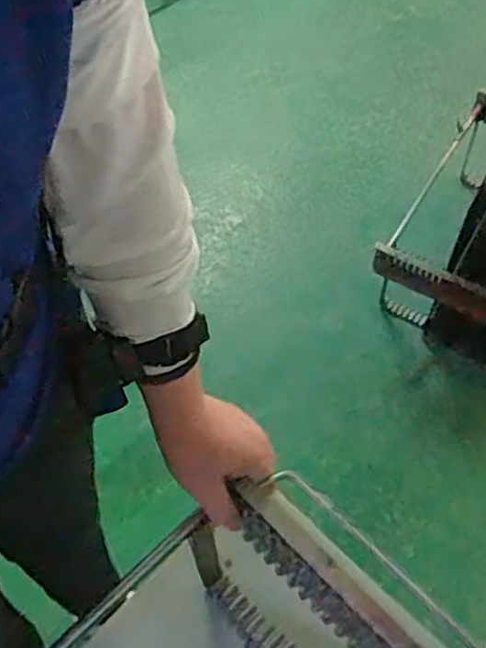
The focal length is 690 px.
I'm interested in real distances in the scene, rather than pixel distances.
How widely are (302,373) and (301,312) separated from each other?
0.564ft

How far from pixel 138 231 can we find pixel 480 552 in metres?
1.141

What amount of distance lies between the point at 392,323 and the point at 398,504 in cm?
41.3

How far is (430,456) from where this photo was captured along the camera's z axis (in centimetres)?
140.5

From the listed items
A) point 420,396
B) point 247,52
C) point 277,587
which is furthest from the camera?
point 247,52

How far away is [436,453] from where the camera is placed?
1.405m

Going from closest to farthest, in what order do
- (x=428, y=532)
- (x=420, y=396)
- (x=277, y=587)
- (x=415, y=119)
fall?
(x=277, y=587) → (x=428, y=532) → (x=420, y=396) → (x=415, y=119)

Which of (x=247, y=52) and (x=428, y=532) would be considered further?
(x=247, y=52)

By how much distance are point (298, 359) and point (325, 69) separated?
3.482 ft

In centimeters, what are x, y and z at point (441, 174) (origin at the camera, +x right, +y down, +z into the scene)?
(50.6, -38.1, 172.2)

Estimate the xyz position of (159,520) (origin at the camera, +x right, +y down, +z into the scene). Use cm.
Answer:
(-8.8, 20.6, 73.5)

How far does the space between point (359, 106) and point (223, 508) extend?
165.3 centimetres

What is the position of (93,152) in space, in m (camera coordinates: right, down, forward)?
(-0.080, -0.092, 0.367)

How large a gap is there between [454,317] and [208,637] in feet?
3.079

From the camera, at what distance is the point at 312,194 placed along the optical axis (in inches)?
72.47

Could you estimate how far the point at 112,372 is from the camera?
48.4cm

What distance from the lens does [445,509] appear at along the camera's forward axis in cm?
135.3

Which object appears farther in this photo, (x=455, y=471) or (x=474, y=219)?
(x=474, y=219)

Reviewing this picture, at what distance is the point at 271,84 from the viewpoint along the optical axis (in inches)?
82.05

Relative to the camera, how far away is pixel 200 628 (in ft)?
2.377

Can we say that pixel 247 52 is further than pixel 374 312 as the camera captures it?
Yes

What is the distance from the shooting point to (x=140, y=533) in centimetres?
72.1

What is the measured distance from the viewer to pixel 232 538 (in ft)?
2.458
